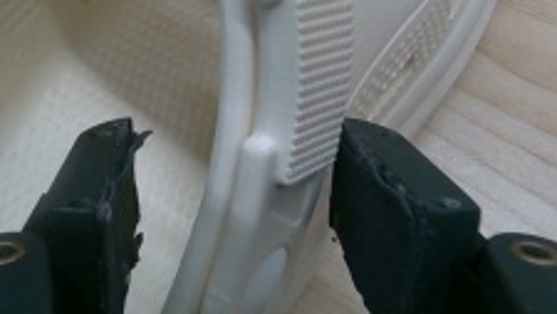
Which one is more distant from the lens: pixel (3, 206) or pixel (535, 260)?
pixel (3, 206)
Tell me the distance from the viewpoint to pixel (308, 124). Give it in centimetres. A rough figure will do. Leave out the unit.
8
Give me the direct distance from pixel (243, 25) to pixel (3, 206). Give it in centimetres. A rough figure will do. Leave out the unit.
11
Could you estimate how far pixel (550, 186) is from the camera in centimetres? A rough figure will do. Leave out the unit.
15
How far is pixel (379, 161) located from pixel (303, 310) in centimetres? A rough figure will do. Leave out the unit.
7
which of pixel (243, 25) and pixel (303, 310) does the camera see from farther away
pixel (303, 310)
More than 4 cm between the camera and pixel (379, 161)?
yep
need distance pixel (308, 124) to pixel (535, 260)
Give it in centimetres. A rough figure will do. Leave out the unit.
3
